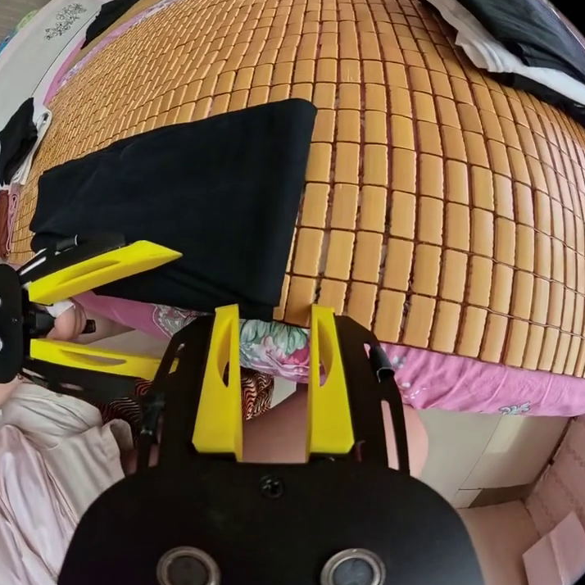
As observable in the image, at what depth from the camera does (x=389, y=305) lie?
14.7 centimetres

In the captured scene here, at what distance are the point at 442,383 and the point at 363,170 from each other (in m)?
0.166

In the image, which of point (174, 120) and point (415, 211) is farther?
point (174, 120)

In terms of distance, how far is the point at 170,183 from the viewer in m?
0.175

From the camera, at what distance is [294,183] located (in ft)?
0.496

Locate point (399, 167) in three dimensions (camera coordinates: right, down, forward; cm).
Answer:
(7.8, -9.0, 14.4)

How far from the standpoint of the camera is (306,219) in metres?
0.161

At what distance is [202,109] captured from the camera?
0.183 metres

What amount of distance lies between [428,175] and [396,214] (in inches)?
1.62

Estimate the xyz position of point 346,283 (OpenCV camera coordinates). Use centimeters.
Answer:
(3.7, -0.7, 15.6)

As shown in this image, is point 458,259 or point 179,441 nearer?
point 179,441

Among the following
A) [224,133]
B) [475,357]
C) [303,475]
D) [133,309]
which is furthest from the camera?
[133,309]

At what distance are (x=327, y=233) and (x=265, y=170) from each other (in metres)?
0.064

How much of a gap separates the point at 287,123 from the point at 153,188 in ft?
0.437

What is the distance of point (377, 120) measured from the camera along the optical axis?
14.6 cm

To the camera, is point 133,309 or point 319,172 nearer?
point 319,172

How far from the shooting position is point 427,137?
5.42 inches

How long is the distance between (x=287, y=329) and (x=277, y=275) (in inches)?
1.63

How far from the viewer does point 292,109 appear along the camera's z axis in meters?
0.147

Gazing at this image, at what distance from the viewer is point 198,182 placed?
169 mm

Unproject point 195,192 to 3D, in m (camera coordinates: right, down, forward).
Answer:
(-0.078, -0.082, 0.168)

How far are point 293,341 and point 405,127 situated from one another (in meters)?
0.187

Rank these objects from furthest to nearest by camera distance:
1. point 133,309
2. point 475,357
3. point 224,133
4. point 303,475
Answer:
point 133,309 → point 224,133 → point 475,357 → point 303,475
